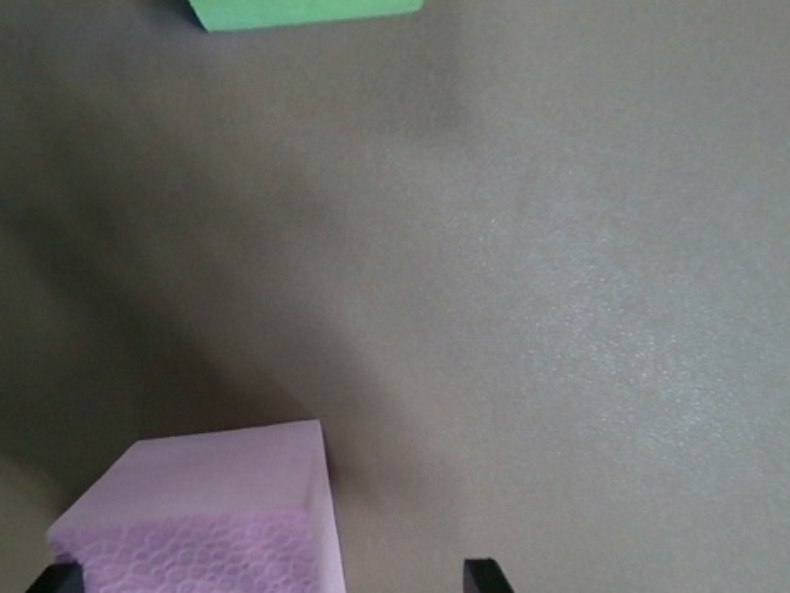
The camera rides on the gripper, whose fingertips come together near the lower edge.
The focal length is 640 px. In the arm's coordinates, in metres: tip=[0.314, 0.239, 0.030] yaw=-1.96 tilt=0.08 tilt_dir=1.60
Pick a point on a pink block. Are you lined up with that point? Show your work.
Pink block: pixel (208, 583)
Spot straight below the gripper: (277, 570)
Gap right in the picture ~ -0.011 m
Gap up in the picture ~ 0.011 m (as if seen from straight overhead; perspective puts the point's pixel below the landing spot)
Picture right, in the arm's axes = (cos(yaw), sin(yaw)) = (cos(-1.96), sin(-1.96)) = (-0.379, -0.925)
Picture up, in the arm's axes = (-sin(yaw), cos(yaw)) = (0.925, -0.379)
Move = gap right * picture right + gap up * picture up = -0.011 * (-0.379, -0.925) + 0.011 * (0.925, -0.379) = (0.014, 0.006) m
Target = tip + move = (0.314, 0.239) + (0.014, 0.006) = (0.328, 0.245) m
Distance to move = sqrt(0.014**2 + 0.006**2) = 0.015 m
Lined up (within 0.02 m)? 0.015 < 0.02, so yes
